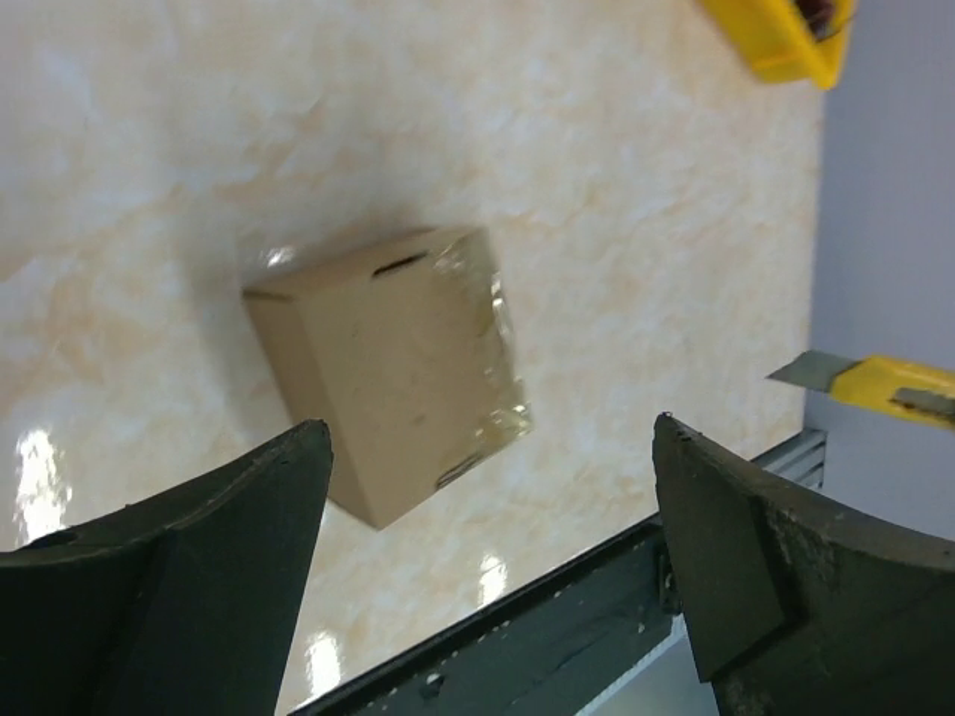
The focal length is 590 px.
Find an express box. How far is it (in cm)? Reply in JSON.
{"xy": [391, 373], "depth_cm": 25.5}
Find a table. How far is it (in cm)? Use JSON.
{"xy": [627, 194], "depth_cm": 44.8}
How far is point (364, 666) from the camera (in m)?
0.339
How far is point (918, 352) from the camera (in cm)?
69.5
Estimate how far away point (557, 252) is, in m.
0.404
